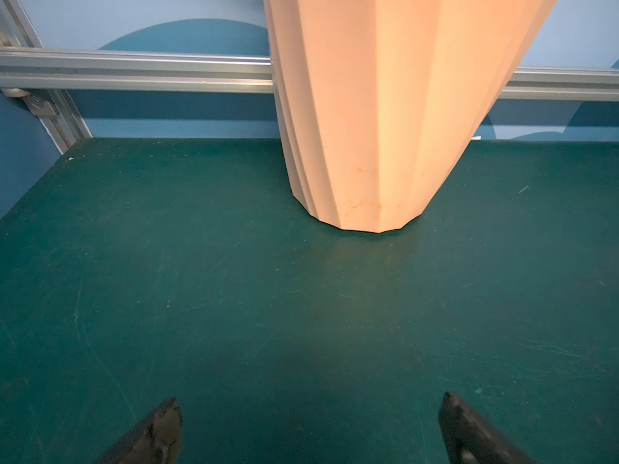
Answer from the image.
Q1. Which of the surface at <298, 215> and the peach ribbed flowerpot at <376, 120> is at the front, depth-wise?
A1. the peach ribbed flowerpot at <376, 120>

